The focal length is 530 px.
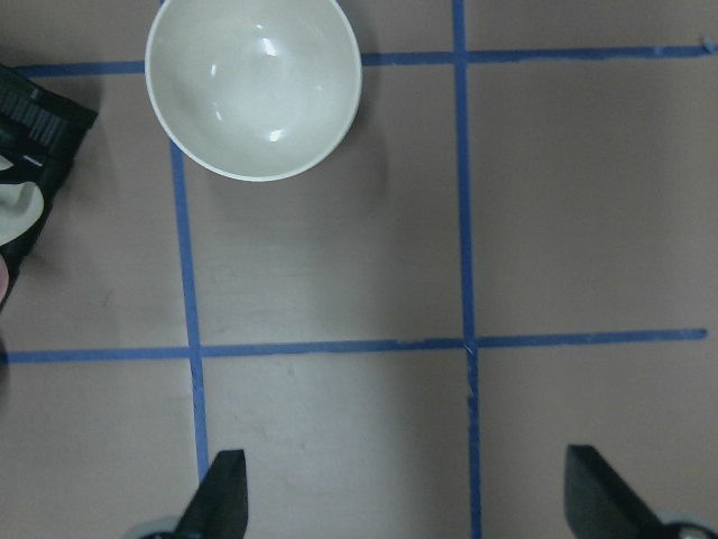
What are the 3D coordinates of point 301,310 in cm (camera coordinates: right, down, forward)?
(-5.9, 3.7, 46.3)

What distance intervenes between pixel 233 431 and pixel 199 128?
26.7cm

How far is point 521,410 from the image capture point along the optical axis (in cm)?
47.6

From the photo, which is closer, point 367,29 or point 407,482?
point 367,29

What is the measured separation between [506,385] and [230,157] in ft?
1.014

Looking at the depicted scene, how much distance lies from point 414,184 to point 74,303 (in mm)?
315

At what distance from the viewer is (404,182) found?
1.467ft

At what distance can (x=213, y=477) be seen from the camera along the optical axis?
0.124 m

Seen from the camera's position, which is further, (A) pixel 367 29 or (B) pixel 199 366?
(B) pixel 199 366

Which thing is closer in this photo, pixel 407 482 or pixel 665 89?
pixel 665 89

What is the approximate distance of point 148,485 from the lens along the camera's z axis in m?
0.485

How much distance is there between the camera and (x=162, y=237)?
453mm

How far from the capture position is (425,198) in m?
0.449

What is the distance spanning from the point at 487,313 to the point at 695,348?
0.191m

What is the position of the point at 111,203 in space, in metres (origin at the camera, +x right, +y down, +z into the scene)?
(-0.220, -0.055, 0.449)

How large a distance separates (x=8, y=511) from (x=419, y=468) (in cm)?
38.8

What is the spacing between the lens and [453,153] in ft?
1.455

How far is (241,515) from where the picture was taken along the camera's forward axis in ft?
0.430

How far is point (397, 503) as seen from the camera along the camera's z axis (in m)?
0.487

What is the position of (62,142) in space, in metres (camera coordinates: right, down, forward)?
(-0.253, -0.104, 0.433)

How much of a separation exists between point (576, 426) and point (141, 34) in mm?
508
